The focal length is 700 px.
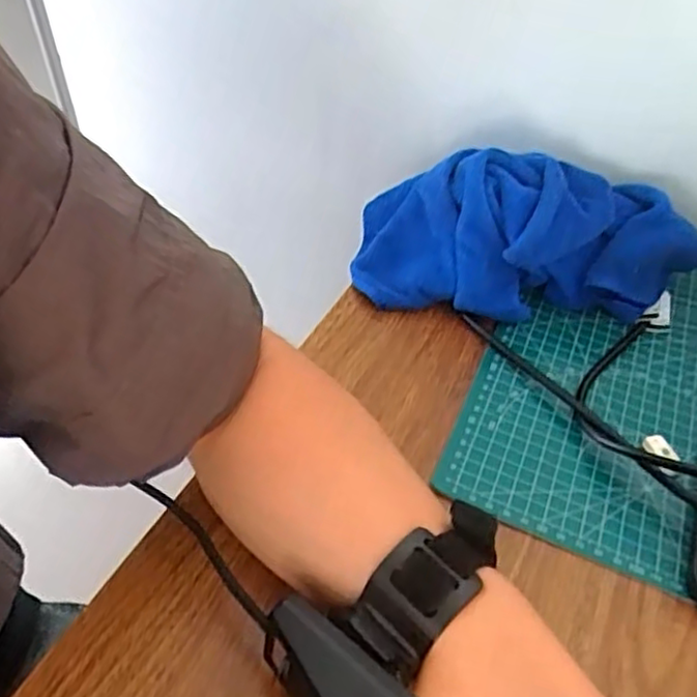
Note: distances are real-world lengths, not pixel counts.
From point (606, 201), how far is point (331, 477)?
0.978ft

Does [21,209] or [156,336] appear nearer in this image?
[21,209]

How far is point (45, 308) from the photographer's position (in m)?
0.235

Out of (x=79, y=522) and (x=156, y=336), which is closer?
(x=156, y=336)

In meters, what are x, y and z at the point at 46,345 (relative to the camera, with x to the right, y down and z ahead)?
(-0.107, -0.001, 0.242)

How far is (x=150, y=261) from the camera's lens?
274 millimetres

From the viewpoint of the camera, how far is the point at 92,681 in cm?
31.3

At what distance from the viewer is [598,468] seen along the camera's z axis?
41.7 centimetres

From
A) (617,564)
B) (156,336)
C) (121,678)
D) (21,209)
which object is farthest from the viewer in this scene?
(617,564)

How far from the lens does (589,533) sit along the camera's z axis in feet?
1.276

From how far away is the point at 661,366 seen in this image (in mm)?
480

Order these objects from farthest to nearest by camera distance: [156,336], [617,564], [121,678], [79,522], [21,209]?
[79,522] > [617,564] > [121,678] > [156,336] > [21,209]

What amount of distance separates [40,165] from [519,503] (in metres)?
0.299

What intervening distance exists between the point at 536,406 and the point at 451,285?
10.3cm

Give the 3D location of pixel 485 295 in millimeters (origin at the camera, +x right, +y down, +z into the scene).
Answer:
(93, -36, 477)

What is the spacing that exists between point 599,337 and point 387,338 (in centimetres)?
14.9

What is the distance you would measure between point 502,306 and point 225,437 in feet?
0.733

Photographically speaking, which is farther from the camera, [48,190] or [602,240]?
[602,240]

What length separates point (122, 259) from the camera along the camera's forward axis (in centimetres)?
25.5

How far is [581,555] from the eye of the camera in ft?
1.255

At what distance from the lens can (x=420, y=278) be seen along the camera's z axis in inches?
19.28

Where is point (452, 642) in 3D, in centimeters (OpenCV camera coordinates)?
(4.0, 11.4, 28.0)

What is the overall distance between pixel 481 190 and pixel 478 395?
0.139 m
